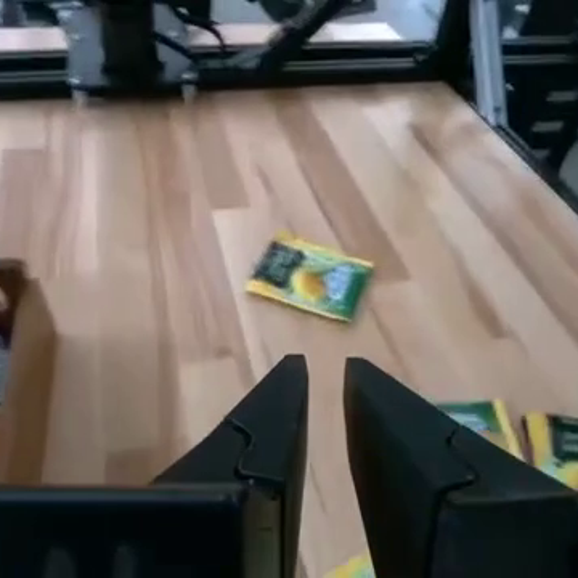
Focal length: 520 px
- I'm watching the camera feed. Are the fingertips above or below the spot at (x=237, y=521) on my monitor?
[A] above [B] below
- [A]
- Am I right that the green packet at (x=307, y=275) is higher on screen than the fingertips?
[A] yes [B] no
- [A]
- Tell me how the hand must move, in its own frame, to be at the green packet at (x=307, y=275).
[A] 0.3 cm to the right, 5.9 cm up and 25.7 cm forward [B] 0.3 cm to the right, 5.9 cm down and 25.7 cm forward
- [B]
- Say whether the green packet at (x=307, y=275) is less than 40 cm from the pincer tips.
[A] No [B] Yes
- [B]
